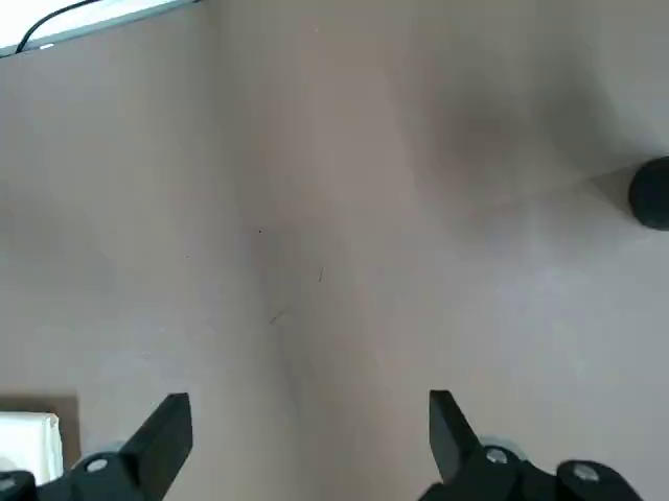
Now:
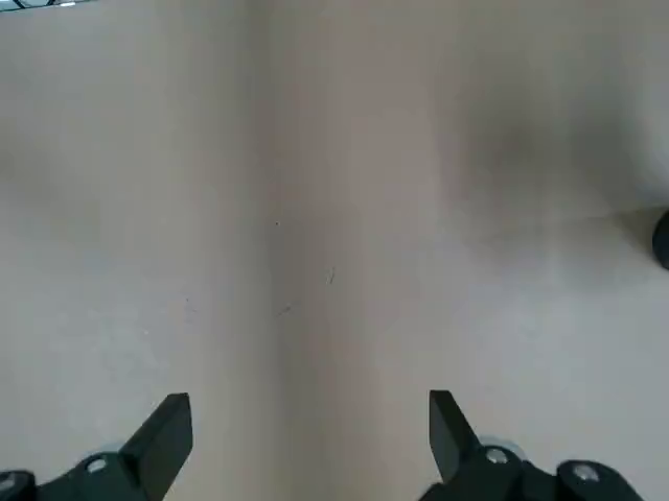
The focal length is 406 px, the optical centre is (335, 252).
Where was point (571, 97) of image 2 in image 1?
[528, 72]
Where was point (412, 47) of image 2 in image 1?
[367, 45]
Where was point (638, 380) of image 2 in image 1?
[636, 340]
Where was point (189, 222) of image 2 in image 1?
[176, 243]
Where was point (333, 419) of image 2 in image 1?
[341, 416]
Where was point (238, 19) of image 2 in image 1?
[197, 42]
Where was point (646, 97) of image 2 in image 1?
[602, 62]
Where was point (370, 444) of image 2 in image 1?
[380, 436]
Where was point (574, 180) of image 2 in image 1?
[543, 151]
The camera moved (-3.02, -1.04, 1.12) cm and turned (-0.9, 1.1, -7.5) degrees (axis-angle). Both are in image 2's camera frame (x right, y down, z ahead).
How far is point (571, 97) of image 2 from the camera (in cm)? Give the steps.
Match in image 1: (528, 72)
Lens distortion: small
Without the rotation = (528, 72) rotated by (0.9, -1.1, 7.5) degrees = (542, 92)
Disparity in x = 542 - 571 = -29 px
Pixels from centre = 542 - 335 = 207 px
Depth = (focal length * move right - pixels from centre * move ahead) / disparity = (406 * (-3.02) - 207 * 1.12) / (-29) = (-1226.12 - 231.84) / (-29) = -1457.96 / (-29) = 50.3 cm
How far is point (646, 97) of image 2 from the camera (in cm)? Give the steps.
Match in image 1: (602, 62)
Lens distortion: small
Without the rotation = (602, 62) rotated by (0.9, -1.1, 7.5) degrees = (615, 93)
Disparity in x = 615 - 646 = -31 px
Pixels from centre = 615 - 335 = 280 px
Depth = (focal length * move right - pixels from centre * move ahead) / disparity = (406 * (-3.02) - 280 * 1.12) / (-31) = (-1226.12 - 313.6) / (-31) = -1539.72 / (-31) = 49.7 cm
